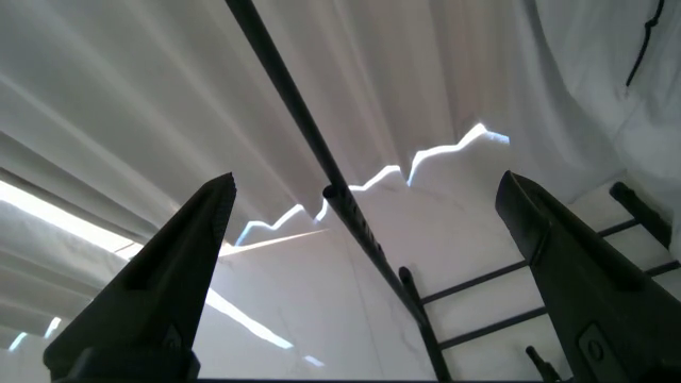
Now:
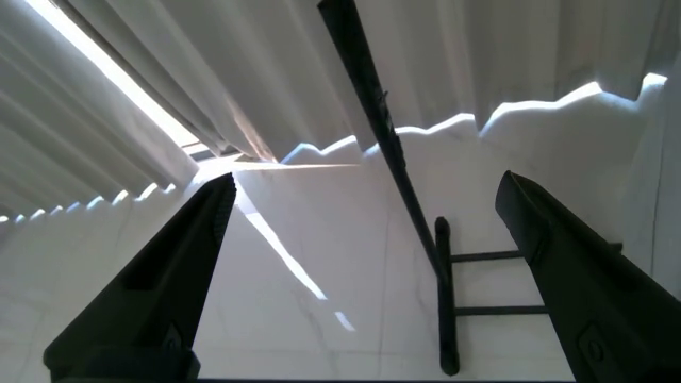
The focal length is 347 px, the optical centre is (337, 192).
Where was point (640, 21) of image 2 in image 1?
[502, 85]
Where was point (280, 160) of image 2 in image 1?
[233, 243]
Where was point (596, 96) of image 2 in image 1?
[483, 135]
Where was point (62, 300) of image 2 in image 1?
out of view
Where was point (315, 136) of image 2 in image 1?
[262, 212]
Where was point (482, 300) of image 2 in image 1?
[457, 330]
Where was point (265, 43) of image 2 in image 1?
[204, 148]
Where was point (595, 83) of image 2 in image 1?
[480, 124]
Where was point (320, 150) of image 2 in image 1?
[271, 225]
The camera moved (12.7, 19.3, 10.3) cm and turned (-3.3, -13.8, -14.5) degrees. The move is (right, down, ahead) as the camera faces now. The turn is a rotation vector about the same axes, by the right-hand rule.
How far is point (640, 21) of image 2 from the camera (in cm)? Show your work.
In image 1: (502, 85)
Lens distortion: small
Without the rotation = (502, 85) rotated by (3.3, 13.8, 14.5) degrees = (655, 107)
Parallax in y = 107 - 21 = 86 px
Pixels from centre = 107 - 192 = -85 px
Depth = (focal length · move down - pixels from centre · move ahead) / parallax = (347 · 19.3 - (-85) · 10.3) / 86 = (6697.1 - (-875.5)) / 86 = 7572.6 / 86 = 88.1 cm
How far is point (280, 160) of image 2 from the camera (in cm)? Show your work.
In image 1: (233, 243)
Lens distortion: small
Without the rotation = (233, 243) rotated by (3.3, 13.8, 14.5) degrees = (313, 205)
Parallax in y = 205 - 160 = 45 px
Pixels from centre = 205 - 192 = 13 px
Depth = (focal length · move down - pixels from centre · move ahead) / parallax = (347 · 19.3 - 13 · 10.3) / 45 = (6697.1 - 133.9) / 45 = 6563.2 / 45 = 145.8 cm
